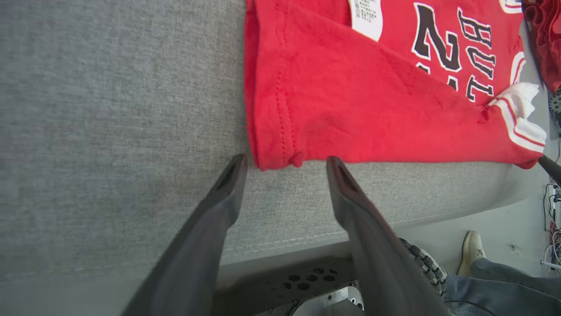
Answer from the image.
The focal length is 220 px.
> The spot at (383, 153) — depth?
159 millimeters
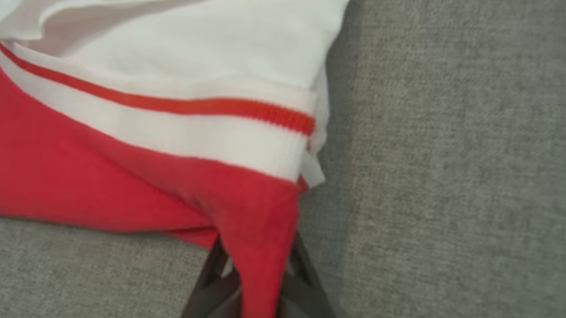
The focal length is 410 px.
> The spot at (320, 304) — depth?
73 millimeters
